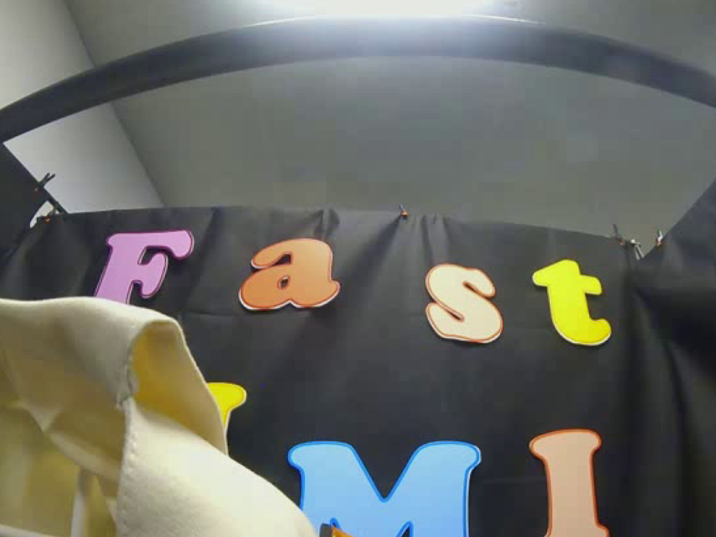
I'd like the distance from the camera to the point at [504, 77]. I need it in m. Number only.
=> 1.891
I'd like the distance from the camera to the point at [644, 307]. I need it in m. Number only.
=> 0.888
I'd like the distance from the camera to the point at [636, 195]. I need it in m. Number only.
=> 2.271
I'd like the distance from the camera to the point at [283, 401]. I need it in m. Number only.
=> 0.704
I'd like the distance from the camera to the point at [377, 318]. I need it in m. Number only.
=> 0.853
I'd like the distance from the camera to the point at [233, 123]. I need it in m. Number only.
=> 2.279
